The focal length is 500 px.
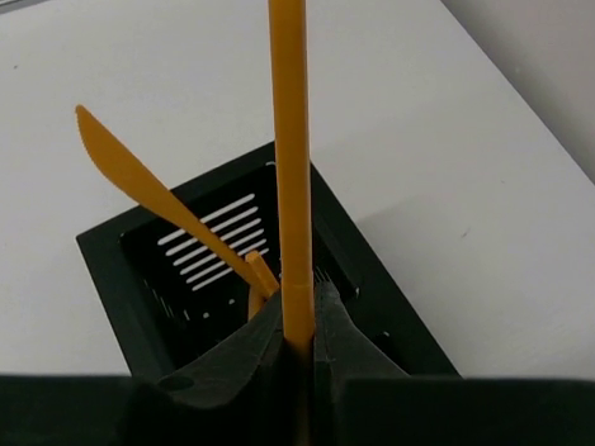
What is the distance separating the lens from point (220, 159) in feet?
1.272

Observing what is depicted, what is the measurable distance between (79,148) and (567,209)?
1.228 ft

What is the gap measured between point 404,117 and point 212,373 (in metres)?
0.351

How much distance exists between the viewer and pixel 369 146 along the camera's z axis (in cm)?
38.7

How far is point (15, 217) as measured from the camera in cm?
37.3

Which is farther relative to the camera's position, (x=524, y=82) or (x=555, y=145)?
(x=524, y=82)

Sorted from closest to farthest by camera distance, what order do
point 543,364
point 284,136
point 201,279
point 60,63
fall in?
point 284,136
point 201,279
point 543,364
point 60,63

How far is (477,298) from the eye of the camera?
1.071ft

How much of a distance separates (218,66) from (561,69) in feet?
0.912

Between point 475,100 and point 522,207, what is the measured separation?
0.103 meters

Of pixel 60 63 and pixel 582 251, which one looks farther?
pixel 60 63

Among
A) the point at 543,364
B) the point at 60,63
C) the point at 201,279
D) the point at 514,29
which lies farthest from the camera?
the point at 60,63

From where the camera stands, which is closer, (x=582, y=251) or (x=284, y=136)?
(x=284, y=136)

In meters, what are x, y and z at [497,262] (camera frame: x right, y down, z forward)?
(0.139, 0.028, 0.337)

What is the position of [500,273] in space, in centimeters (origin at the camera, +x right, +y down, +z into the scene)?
(14.0, 3.4, 33.4)

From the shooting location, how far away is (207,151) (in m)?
0.391

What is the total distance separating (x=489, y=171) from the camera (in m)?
0.372

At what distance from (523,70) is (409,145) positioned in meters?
0.128

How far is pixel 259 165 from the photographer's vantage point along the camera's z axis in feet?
0.743

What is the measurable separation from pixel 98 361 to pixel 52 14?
33.5cm

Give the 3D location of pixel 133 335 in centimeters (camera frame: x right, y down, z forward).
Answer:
(-6.3, 4.3, 19.4)

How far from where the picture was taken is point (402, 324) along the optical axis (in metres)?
0.189

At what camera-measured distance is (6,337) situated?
0.331m
